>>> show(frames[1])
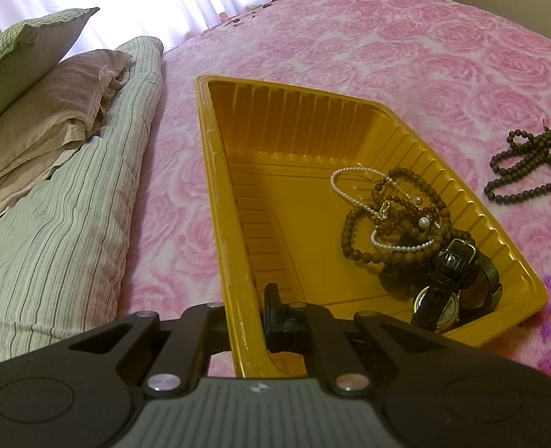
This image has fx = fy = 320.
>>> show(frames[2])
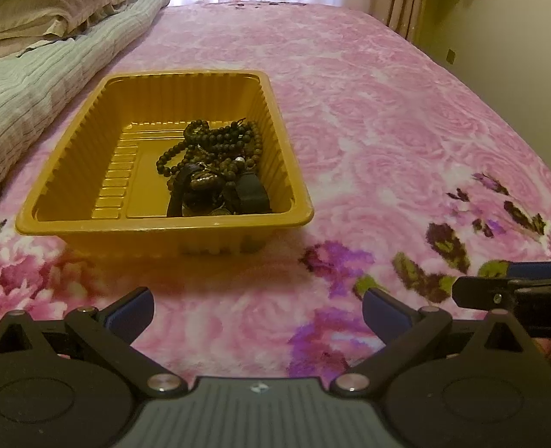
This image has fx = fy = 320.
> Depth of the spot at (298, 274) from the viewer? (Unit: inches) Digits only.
9.7
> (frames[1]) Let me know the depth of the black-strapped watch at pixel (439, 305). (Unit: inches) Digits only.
7.3
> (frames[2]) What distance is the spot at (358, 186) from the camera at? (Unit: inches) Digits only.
13.0
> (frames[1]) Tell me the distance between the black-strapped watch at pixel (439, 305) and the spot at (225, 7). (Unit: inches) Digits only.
74.4
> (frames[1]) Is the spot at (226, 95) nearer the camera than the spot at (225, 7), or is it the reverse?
spot at (226, 95)
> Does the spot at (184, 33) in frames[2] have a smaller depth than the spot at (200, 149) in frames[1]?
no
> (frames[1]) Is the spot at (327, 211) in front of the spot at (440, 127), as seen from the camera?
yes
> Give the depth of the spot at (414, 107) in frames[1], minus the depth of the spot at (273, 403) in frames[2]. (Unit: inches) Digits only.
12.8
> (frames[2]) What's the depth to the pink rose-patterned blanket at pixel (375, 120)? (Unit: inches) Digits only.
17.4
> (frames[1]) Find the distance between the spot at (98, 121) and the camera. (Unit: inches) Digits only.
20.7
